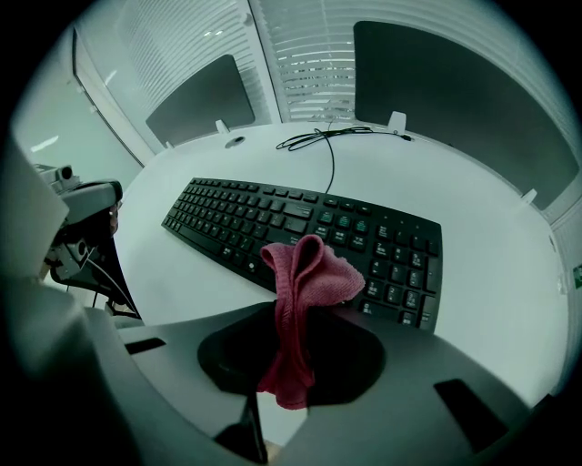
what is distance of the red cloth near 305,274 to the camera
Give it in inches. 3.7 in.
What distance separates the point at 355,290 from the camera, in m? 0.093 m.
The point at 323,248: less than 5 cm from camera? No.
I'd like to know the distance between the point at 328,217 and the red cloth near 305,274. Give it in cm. 7.5 cm.
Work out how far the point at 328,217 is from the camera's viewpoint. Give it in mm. 145 mm.
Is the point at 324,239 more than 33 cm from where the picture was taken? No.
